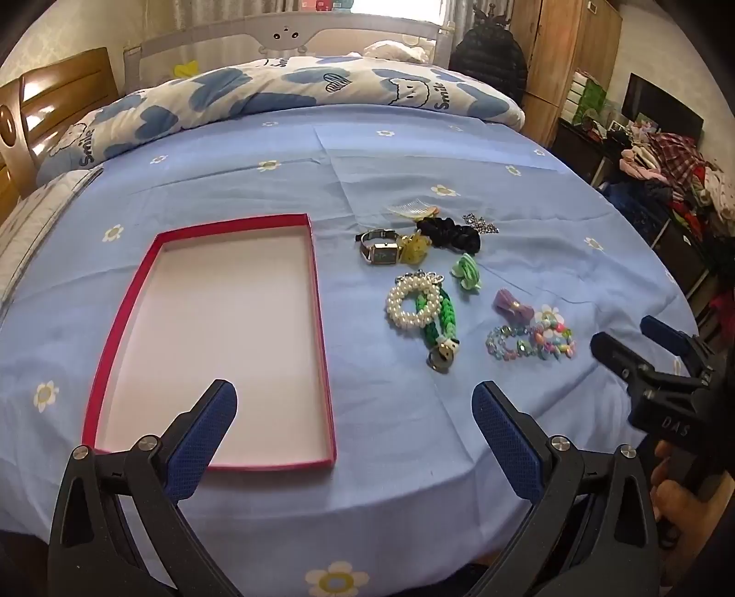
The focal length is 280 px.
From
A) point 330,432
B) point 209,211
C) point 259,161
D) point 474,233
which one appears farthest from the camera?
point 259,161

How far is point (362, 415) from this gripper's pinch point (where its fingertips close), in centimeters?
8.9

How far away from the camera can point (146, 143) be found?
61.1 centimetres

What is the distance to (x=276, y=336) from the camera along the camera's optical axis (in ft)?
0.812

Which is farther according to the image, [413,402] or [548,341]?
[548,341]

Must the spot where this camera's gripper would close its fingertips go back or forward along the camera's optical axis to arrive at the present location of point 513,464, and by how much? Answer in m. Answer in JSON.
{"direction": "back", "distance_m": 0.062}

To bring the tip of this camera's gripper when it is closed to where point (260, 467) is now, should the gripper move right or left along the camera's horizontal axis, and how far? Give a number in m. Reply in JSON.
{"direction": "left", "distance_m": 0.058}

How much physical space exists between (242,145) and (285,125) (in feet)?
0.554

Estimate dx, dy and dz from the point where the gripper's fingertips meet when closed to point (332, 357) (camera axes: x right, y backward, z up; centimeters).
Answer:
(-1.9, -10.7, -1.2)

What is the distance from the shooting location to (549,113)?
1373 mm

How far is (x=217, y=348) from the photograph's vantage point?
9.22 inches

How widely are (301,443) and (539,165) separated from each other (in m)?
0.932

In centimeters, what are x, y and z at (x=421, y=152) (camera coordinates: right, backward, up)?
(15.4, -57.1, 34.3)

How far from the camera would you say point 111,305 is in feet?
0.831

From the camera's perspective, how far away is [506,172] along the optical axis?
0.570 m

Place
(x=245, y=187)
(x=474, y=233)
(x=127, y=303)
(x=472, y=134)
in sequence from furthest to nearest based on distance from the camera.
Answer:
(x=472, y=134) > (x=245, y=187) > (x=474, y=233) > (x=127, y=303)

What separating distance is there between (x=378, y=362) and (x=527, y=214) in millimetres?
428

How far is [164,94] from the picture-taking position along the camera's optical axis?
0.571 metres

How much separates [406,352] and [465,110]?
106.0 cm

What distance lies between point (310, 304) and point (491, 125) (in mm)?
1092

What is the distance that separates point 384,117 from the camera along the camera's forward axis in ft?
2.406

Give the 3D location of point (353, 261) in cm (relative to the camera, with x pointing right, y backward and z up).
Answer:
(-0.1, -32.5, 4.8)

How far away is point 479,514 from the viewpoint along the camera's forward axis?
0.150 m

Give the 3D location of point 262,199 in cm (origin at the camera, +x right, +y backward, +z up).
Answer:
(-14.2, -40.4, 16.0)

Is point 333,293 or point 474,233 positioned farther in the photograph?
point 474,233

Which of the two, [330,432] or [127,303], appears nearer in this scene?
[330,432]

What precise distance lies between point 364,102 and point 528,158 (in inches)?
21.85
